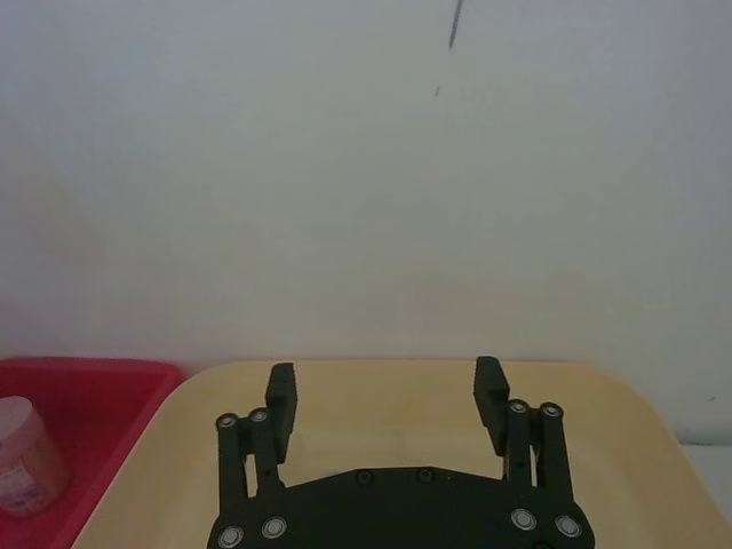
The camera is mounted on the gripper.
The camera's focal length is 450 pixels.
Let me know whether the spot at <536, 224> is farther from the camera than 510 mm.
Nope

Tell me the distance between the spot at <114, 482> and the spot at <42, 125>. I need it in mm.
237

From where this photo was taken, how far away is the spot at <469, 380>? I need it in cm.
34.8

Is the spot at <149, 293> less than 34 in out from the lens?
Yep

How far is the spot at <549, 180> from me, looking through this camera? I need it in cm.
28.1

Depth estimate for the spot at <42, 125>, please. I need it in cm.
29.7

